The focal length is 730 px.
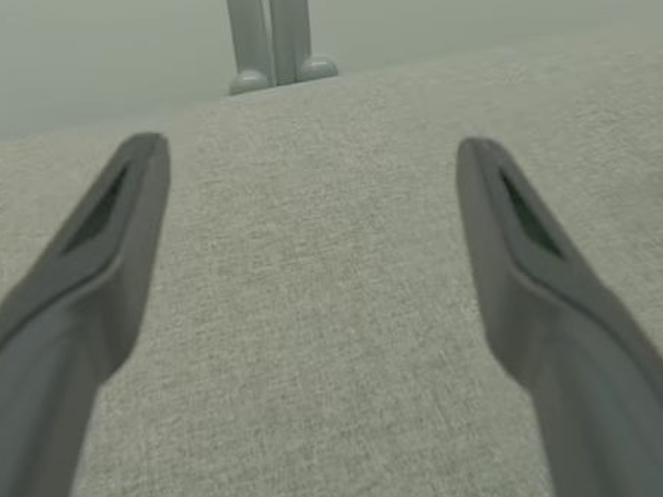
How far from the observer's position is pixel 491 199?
0.333 feet

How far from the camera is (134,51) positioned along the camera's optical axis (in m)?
0.65

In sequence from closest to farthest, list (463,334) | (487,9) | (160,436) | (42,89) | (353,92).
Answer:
(160,436) < (463,334) < (353,92) < (42,89) < (487,9)

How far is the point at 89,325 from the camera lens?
7.8 centimetres

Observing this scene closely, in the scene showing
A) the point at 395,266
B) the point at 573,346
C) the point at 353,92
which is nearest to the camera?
the point at 573,346

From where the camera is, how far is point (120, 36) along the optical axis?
25.08 inches

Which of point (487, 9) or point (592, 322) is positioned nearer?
point (592, 322)

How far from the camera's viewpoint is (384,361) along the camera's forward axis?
8.71 inches

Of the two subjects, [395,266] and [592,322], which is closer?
[592,322]

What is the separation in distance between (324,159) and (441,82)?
9.6 cm

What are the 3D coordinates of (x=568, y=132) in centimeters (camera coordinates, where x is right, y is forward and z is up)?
(10.3, 31.5, 5.1)

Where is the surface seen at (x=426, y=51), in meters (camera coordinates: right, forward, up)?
(0.099, 0.736, 0.205)

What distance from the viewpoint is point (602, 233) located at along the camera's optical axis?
0.26 metres

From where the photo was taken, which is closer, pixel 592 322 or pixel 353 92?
pixel 592 322

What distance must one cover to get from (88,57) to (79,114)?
6.0cm

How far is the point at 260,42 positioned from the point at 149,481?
0.55m

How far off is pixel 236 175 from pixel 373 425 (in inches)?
5.40

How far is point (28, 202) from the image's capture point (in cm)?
30.3

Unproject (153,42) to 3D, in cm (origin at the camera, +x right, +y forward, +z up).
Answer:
(-16.7, 65.0, 19.3)

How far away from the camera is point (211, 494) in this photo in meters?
0.19

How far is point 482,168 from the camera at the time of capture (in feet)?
0.34

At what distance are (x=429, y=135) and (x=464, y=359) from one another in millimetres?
131

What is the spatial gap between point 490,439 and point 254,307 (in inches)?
3.28
